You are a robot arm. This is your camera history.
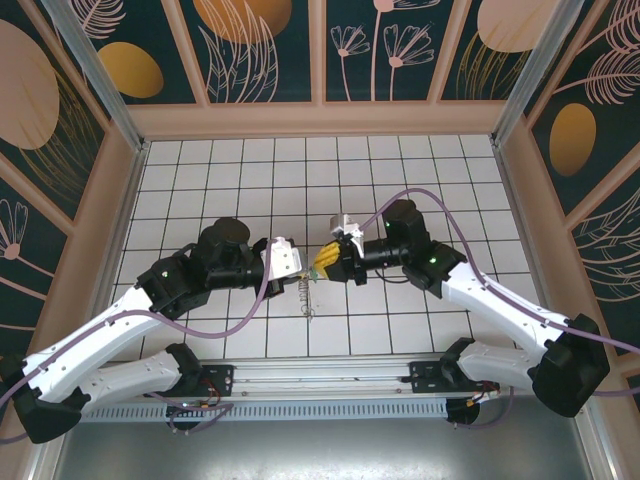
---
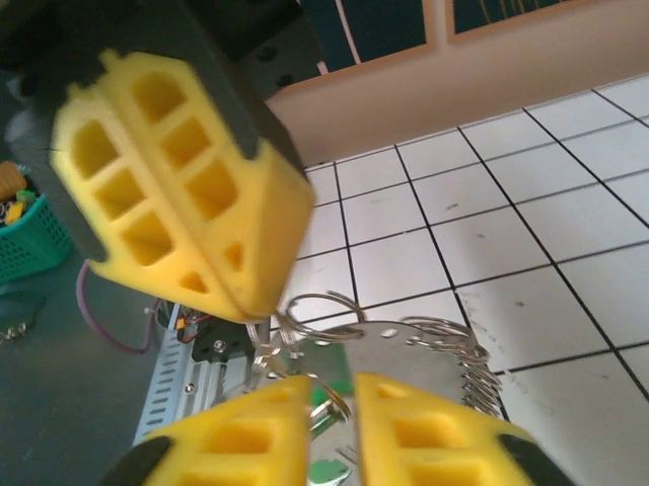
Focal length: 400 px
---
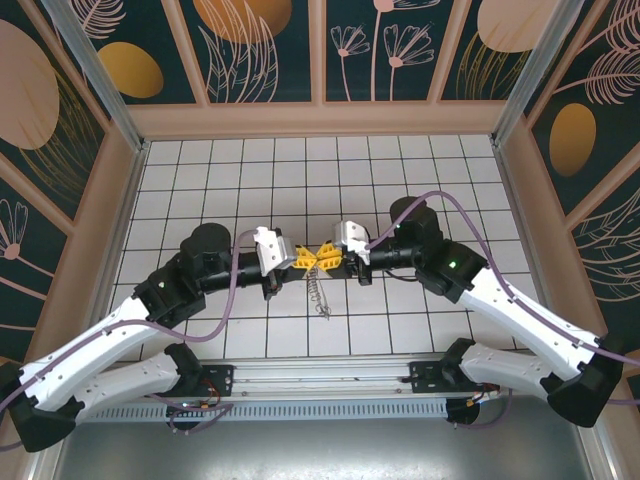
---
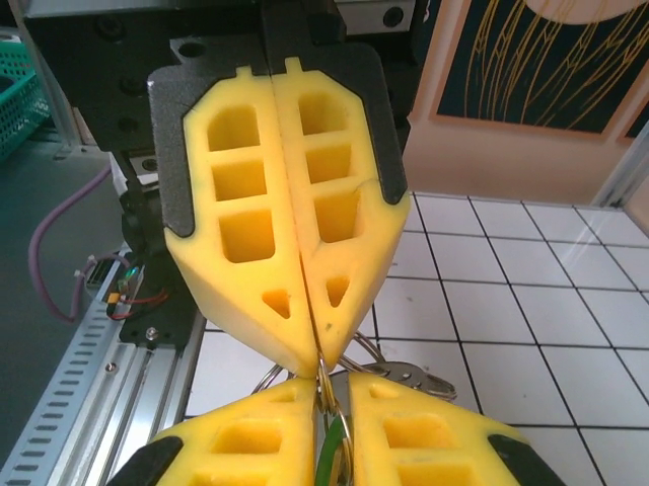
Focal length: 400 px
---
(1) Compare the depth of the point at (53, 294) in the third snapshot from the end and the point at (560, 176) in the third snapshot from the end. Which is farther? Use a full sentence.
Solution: Ranking the point at (53, 294) in the third snapshot from the end and the point at (560, 176) in the third snapshot from the end by depth, the farther comes out as the point at (53, 294) in the third snapshot from the end.
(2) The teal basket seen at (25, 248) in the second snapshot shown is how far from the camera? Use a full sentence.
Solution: The distance from the camera to the teal basket seen at (25, 248) in the second snapshot shown comes out to 23 in.
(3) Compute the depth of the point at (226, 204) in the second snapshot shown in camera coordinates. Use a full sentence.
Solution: From the lens, the point at (226, 204) in the second snapshot shown is about 4 in away.
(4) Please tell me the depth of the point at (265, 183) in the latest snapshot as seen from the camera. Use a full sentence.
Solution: The point at (265, 183) in the latest snapshot appears at a camera distance of 3 in.
